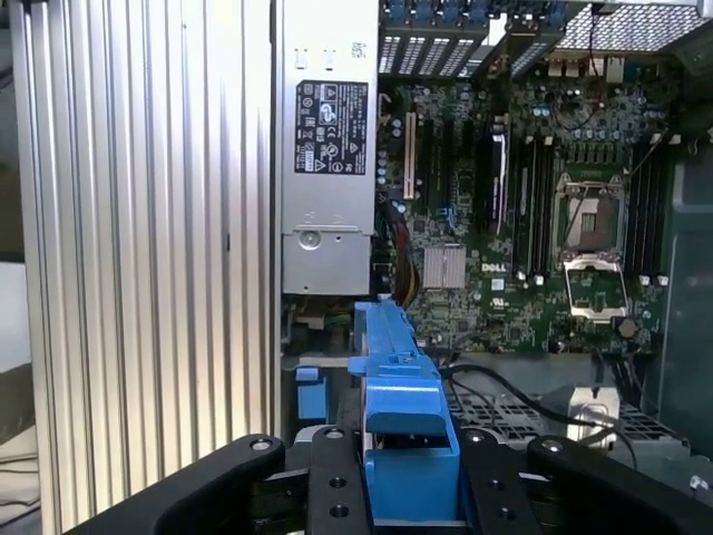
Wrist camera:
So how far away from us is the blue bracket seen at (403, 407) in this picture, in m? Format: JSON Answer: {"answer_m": 0.107}
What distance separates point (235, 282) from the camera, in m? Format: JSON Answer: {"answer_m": 0.503}
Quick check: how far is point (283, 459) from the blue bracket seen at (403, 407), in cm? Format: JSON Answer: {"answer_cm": 3.3}
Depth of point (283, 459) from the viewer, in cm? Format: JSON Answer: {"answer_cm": 11.0}
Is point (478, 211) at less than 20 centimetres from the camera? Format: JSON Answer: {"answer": false}
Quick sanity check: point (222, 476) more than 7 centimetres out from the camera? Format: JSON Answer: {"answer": true}
